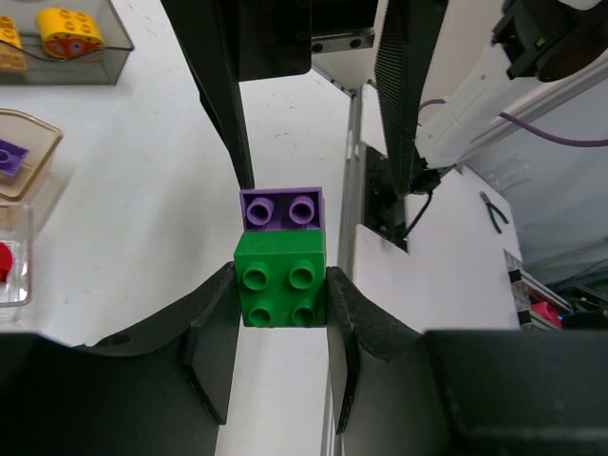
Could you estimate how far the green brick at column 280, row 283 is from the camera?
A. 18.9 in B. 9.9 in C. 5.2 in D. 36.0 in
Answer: C
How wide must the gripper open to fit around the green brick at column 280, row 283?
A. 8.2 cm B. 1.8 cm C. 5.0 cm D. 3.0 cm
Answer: D
